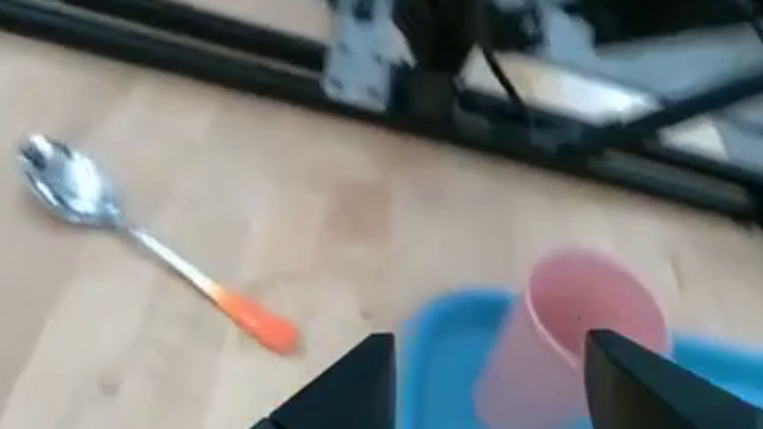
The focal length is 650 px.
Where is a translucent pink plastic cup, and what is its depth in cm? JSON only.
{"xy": [582, 295], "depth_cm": 36.0}
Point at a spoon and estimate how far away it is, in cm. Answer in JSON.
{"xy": [71, 188], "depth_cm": 40.2}
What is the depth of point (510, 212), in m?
0.52
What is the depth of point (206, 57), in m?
0.51
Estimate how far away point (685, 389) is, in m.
0.08
